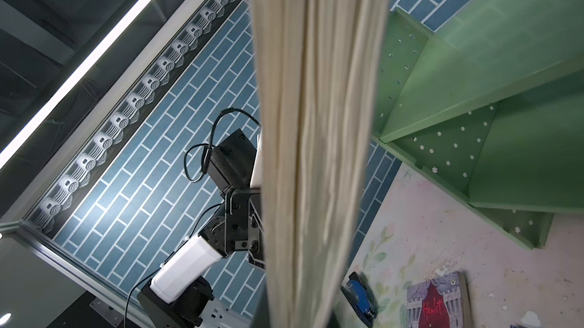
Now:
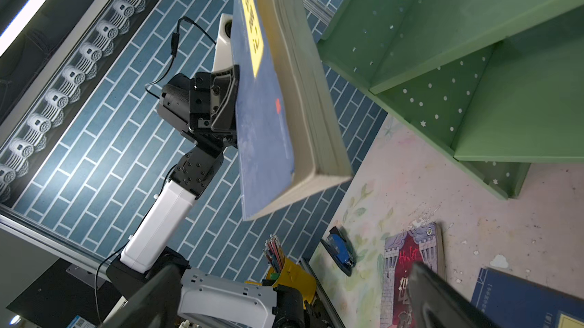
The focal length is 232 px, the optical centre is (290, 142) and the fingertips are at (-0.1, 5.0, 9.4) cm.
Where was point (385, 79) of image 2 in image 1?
[395, 129]
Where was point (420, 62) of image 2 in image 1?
[429, 114]
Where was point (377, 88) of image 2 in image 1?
[387, 137]
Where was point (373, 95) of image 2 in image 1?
[383, 143]
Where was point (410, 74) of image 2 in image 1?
[420, 125]
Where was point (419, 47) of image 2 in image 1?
[427, 100]
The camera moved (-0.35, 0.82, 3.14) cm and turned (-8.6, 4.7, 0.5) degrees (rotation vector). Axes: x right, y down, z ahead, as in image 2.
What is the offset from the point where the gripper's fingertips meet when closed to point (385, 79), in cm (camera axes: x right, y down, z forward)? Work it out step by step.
Same point in image 1: (395, 129)
Lens distortion: small, but non-square pixels can throw off triangulation
Depth by eye ~ 26.6 cm
Right of the camera ~ 10.9 cm
Down from the camera ~ -6.8 cm
From the fingertips = (right, down, depth) - fingertips = (10.9, -6.8, 26.6) - (-0.1, 5.0, 9.4) = (11.0, -11.8, 17.2) cm
Between the fingers? no
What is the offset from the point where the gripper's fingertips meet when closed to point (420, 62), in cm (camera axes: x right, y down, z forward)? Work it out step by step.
Same point in image 1: (429, 114)
Lens distortion: small, but non-square pixels can throw off triangulation
Depth by eye ~ 21.6 cm
Right of the camera ~ 12.1 cm
Down from the camera ~ -7.0 cm
From the fingertips = (right, down, depth) - fingertips = (12.1, -7.0, 21.6) - (-0.1, 5.0, 9.4) = (12.2, -12.0, 12.2) cm
Between the fingers? no
